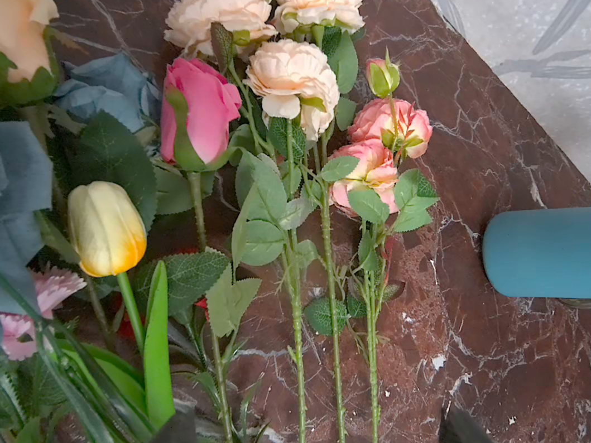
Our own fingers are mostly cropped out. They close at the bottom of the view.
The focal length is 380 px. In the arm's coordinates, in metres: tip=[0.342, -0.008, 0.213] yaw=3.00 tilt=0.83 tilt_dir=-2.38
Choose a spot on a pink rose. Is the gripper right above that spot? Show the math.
Pink rose: at (197, 113)
Going straight down, the gripper lands at: (158, 335)
Offset right in the picture ~ -0.002 m
Offset up in the picture ~ 0.122 m
Picture right, in the arm's axes = (cos(yaw), sin(yaw)) = (cos(3.00), sin(3.00)) = (-0.990, 0.141)
Picture up, in the arm's axes = (-sin(yaw), cos(yaw)) = (-0.141, -0.990)
Move = offset right * picture right + offset up * picture up = -0.002 * (-0.990, 0.141) + 0.122 * (-0.141, -0.990) = (-0.015, -0.121) m
Goal = tip + move = (0.342, -0.008) + (-0.015, -0.121) = (0.327, -0.129) m
Distance to move = sqrt((-0.015)**2 + (-0.121)**2) = 0.122 m
Lined up (within 0.02 m)? 0.122 >= 0.02, so no
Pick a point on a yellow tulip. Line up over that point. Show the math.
Yellow tulip: at (104, 229)
Going straight down, the gripper lands at: (158, 335)
Offset right in the picture ~ -0.043 m
Offset up in the picture ~ 0.059 m
Picture right, in the arm's axes = (cos(yaw), sin(yaw)) = (cos(3.00), sin(3.00)) = (-0.990, 0.141)
Picture up, in the arm's axes = (-sin(yaw), cos(yaw)) = (-0.141, -0.990)
Move = offset right * picture right + offset up * picture up = -0.043 * (-0.990, 0.141) + 0.059 * (-0.141, -0.990) = (0.034, -0.064) m
Goal = tip + move = (0.342, -0.008) + (0.034, -0.064) = (0.376, -0.072) m
Distance to move = sqrt(0.034**2 + (-0.064)**2) = 0.072 m
Lined up before the move (within 0.02 m)? 0.072 >= 0.02, so no
